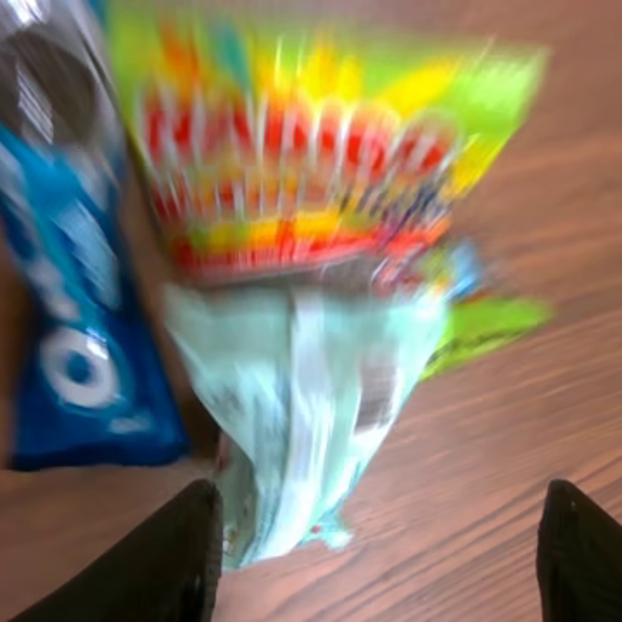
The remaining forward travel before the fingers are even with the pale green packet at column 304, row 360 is 4 in.
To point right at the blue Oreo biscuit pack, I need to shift 4 in to the left and 2 in up.
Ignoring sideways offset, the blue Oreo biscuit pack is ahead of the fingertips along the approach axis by 5 in.
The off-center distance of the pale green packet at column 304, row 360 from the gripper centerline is 1 in to the left.
